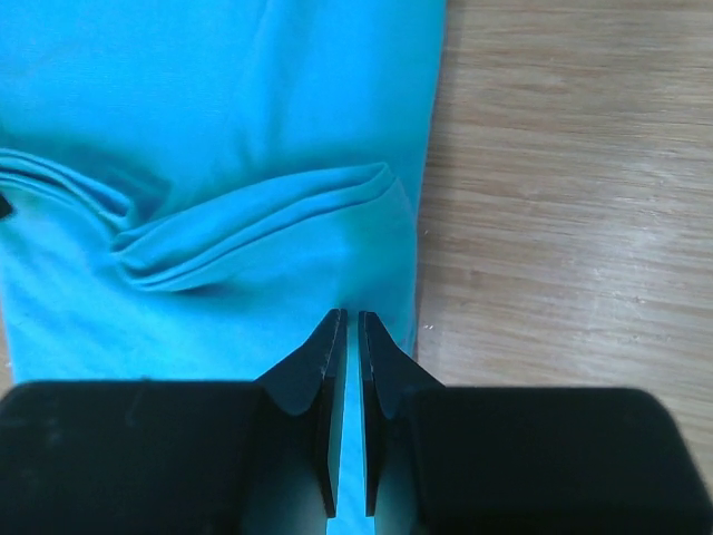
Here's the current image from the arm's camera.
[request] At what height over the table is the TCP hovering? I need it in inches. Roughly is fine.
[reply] The drop is 1 inch.
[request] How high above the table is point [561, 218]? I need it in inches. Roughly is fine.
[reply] Its height is 0 inches.
